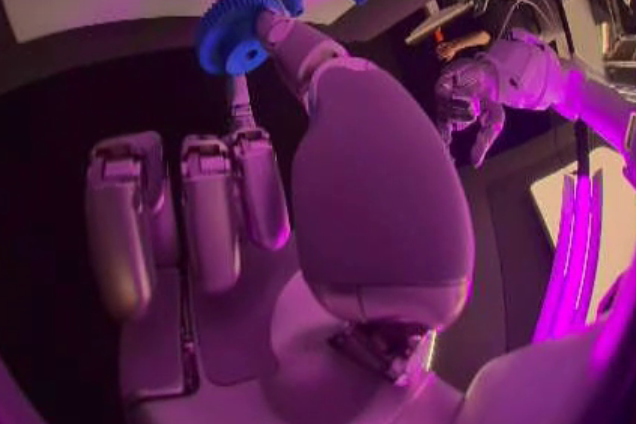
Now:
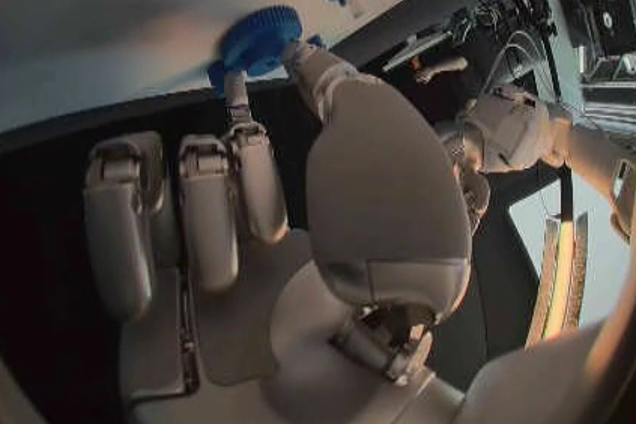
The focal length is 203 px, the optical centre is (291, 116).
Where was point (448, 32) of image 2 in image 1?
[470, 2]
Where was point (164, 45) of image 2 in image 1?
out of view
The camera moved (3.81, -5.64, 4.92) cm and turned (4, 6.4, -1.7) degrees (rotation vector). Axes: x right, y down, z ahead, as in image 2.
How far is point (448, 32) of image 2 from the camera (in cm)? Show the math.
Match in image 1: (470, 2)
Lens distortion: too large to triangulate
Depth ≈ 119.1 cm
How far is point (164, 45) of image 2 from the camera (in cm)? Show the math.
Match in image 1: out of view, so can't triangulate
Depth ≈ 10.0 cm
